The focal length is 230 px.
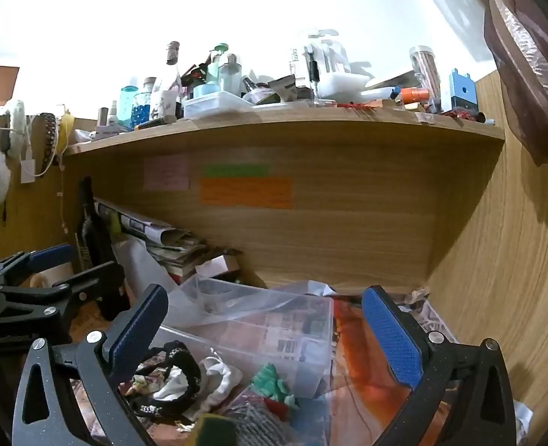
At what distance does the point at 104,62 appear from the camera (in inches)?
18.68

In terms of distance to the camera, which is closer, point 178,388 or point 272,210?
point 178,388

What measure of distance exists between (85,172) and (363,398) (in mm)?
689

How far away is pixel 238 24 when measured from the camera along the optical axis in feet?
1.26

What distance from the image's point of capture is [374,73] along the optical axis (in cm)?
37.2

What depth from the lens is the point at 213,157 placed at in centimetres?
48.3

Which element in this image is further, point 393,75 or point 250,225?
point 250,225

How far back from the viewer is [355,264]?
0.46m

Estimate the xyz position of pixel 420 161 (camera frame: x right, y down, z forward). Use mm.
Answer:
(295, -123, 384)

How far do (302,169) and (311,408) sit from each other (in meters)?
0.41

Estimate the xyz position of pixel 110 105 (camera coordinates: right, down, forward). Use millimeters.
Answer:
(-343, -250, 350)

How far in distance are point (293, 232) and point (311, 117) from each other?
288 mm

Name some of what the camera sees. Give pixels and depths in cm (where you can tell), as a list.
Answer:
- green scrunchie (274, 384): 21.1 cm
- wooden side wall (503, 275)

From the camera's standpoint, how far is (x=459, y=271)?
288 mm

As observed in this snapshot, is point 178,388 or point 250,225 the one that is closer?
point 178,388

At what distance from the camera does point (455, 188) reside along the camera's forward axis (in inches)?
12.47

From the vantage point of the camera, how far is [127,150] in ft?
1.27

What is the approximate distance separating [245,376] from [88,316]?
37.8 cm
